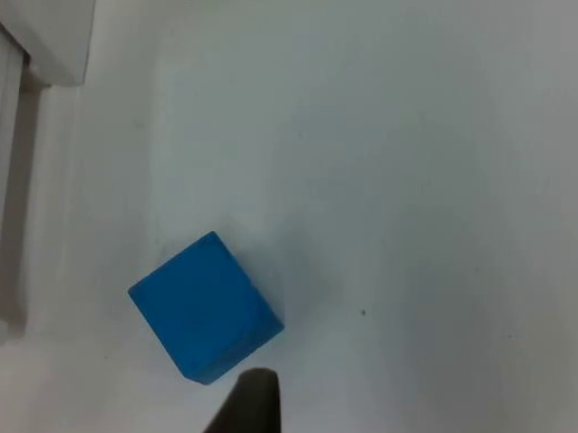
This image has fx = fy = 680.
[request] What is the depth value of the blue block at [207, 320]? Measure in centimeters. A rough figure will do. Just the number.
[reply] 31
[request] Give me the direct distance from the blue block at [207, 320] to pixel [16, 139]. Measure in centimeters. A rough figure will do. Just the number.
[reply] 18
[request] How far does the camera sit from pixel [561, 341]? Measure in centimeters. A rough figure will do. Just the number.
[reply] 34
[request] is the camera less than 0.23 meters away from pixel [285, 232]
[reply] No
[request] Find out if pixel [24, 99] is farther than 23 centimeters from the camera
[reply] Yes
